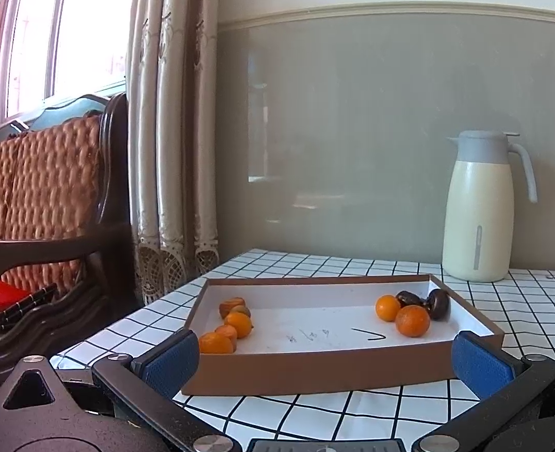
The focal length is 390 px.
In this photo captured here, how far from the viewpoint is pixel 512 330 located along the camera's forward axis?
438 millimetres

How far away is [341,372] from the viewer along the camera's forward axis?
34.3 centimetres

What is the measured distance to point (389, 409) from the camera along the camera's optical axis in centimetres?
31.4

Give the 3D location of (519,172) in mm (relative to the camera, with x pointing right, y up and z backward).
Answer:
(500, 117, -689)

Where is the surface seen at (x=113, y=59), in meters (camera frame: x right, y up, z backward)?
(-0.612, 0.602, -1.228)

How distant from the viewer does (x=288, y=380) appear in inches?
13.54

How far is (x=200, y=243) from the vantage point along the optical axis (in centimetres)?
90.1

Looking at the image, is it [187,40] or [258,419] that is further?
[187,40]

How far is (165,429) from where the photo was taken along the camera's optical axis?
66 millimetres

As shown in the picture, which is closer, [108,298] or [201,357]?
[201,357]

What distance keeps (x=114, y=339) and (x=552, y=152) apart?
869mm

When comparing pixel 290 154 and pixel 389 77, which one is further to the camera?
pixel 290 154

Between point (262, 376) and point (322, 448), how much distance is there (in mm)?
301

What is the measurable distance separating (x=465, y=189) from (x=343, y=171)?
0.287m

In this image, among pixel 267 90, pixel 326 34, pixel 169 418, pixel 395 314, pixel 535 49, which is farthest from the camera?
pixel 267 90

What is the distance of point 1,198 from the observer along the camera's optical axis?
1119 mm

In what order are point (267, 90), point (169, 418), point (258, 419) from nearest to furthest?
point (169, 418) < point (258, 419) < point (267, 90)

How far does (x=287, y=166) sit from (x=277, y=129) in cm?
9.0

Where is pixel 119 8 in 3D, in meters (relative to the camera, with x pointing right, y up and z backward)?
(-0.621, 0.815, -1.203)

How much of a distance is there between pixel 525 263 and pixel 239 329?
0.636 m

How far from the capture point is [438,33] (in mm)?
712

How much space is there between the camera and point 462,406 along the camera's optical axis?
0.302m

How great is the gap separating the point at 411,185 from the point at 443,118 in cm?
16.2
